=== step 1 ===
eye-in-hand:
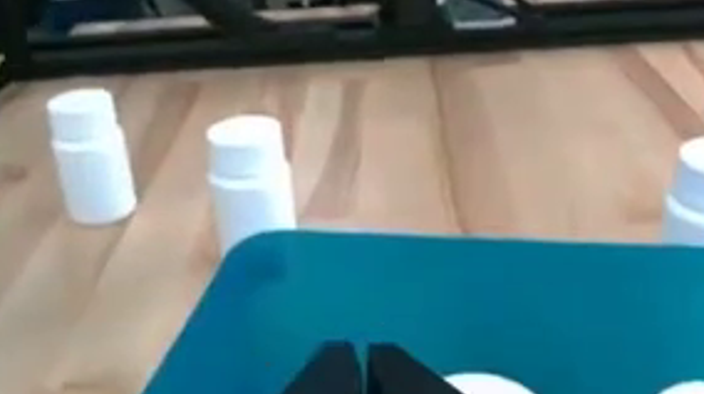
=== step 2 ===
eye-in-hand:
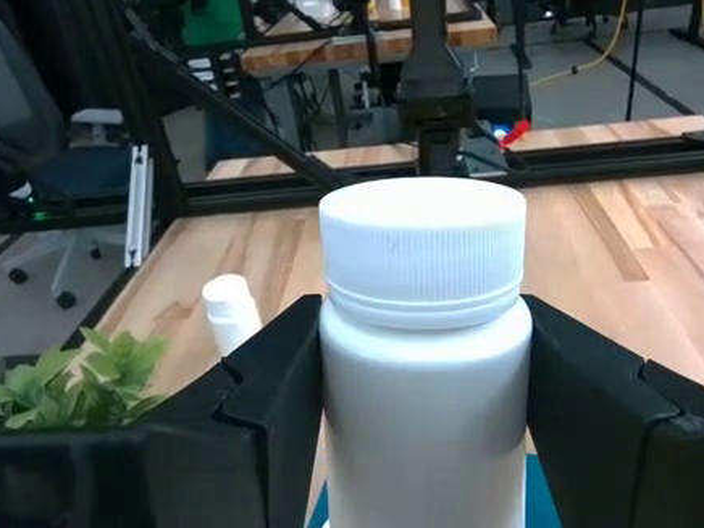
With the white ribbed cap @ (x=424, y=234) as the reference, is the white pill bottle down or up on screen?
Down.
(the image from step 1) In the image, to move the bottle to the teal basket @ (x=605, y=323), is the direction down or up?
Down.
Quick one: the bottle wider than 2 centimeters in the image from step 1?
Yes.
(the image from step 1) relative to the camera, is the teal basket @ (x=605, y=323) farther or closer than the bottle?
Closer.
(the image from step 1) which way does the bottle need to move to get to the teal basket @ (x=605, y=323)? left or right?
Right.
